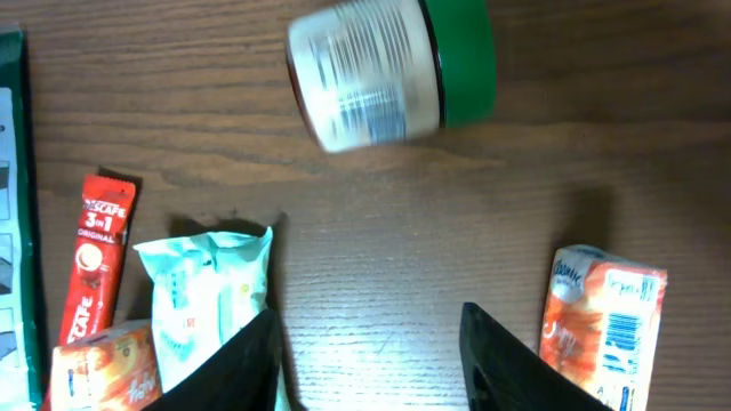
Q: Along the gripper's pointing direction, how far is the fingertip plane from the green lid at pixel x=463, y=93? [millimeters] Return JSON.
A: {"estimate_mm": 91}
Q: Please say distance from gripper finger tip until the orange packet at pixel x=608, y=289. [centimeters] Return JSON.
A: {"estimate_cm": 11.6}
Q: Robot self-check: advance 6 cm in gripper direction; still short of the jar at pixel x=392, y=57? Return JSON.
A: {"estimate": true}
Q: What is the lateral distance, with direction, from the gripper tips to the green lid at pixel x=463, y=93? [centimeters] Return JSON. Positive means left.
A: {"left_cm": -4.2}
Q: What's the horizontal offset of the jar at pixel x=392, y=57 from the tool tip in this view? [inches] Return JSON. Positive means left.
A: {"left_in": -0.5}
